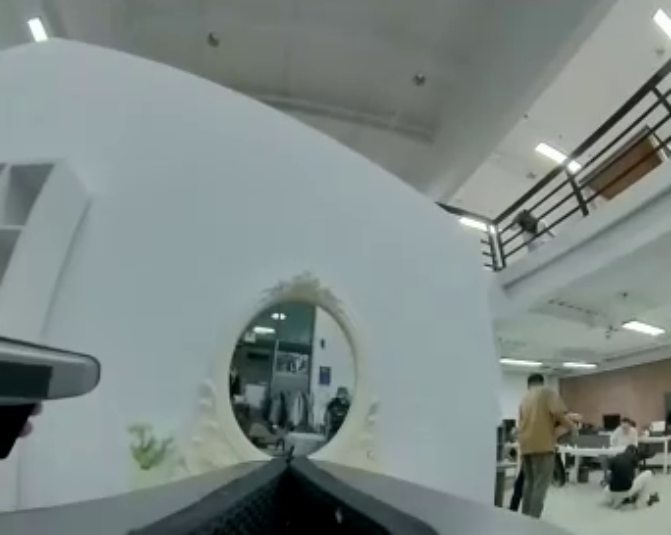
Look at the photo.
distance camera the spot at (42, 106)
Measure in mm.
I'd say 1120 mm.
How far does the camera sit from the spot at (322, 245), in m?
It's about 1.193 m away.
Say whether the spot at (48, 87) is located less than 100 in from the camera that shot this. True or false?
True
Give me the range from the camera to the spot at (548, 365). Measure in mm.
Looks like 5375 mm.
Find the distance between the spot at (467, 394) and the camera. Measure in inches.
It's 44.5 in away.
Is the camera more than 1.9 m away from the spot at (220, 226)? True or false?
False
